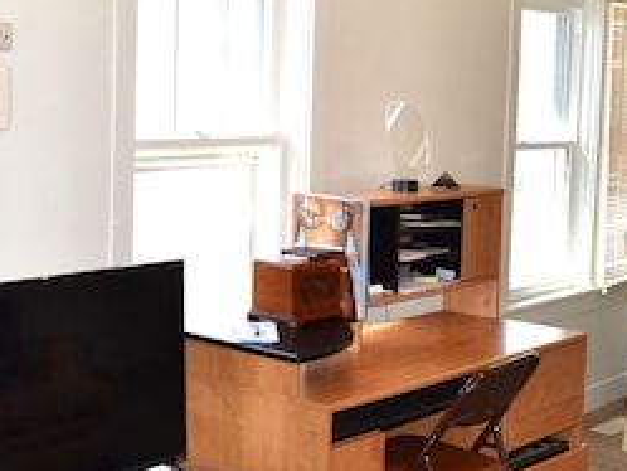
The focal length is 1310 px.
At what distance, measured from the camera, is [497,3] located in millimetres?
5075

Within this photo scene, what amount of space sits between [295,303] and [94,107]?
81cm

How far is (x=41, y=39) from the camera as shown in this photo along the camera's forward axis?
3.43m

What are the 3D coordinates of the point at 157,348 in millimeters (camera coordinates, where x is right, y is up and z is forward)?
(-385, -279, 3274)

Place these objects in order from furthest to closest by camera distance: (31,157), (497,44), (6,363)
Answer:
(497,44)
(31,157)
(6,363)

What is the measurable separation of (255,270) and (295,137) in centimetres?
53

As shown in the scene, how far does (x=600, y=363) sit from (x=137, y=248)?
2984mm

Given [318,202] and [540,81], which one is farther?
[540,81]

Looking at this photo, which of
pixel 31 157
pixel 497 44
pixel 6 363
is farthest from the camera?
pixel 497 44

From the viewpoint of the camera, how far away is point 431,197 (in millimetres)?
4332

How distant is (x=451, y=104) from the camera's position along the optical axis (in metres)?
4.90

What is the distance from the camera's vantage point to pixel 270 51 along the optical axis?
164 inches

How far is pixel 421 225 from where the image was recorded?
4.40m

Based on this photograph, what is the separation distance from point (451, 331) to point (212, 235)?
0.91 m

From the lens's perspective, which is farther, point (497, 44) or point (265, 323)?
point (497, 44)

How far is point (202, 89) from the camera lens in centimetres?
397

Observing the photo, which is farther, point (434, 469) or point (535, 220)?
point (535, 220)

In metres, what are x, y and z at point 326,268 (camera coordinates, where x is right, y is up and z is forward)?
(0.04, -0.10, 3.92)

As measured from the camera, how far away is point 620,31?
5889mm

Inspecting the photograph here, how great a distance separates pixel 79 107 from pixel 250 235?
0.85 metres

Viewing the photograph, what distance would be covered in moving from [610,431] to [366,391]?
7.91 ft

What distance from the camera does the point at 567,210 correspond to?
583cm

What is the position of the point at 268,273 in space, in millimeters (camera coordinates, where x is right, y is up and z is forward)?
(-133, -111, 3888)
